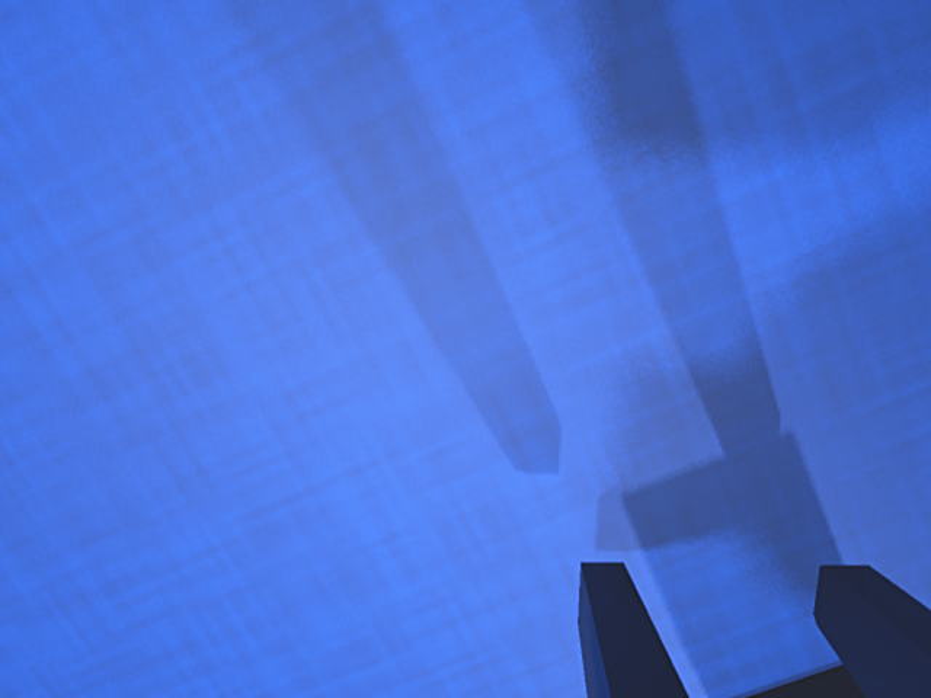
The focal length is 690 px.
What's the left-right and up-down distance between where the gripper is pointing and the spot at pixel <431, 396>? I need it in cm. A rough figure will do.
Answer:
4 centimeters left and 3 centimeters up
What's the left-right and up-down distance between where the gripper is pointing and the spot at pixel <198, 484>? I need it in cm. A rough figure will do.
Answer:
8 centimeters left and 1 centimeter up
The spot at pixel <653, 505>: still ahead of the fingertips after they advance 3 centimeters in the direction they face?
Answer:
no
